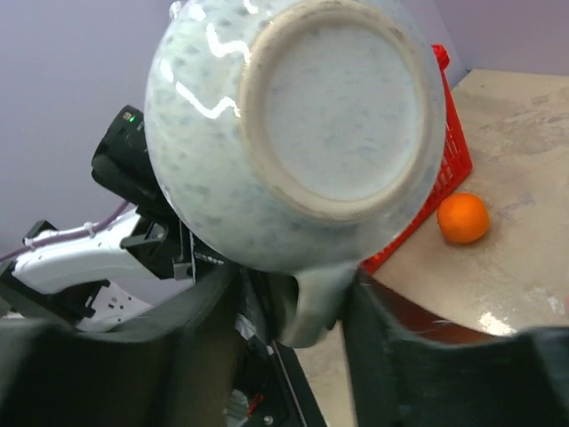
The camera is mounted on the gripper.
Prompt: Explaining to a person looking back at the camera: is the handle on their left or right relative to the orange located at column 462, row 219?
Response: right

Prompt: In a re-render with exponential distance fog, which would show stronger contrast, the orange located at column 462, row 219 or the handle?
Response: the handle

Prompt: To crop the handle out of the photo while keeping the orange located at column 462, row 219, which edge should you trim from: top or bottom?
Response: bottom

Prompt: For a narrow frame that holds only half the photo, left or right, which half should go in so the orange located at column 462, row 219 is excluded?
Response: left

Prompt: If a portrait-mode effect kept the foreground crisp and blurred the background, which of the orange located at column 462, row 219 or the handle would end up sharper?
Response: the handle

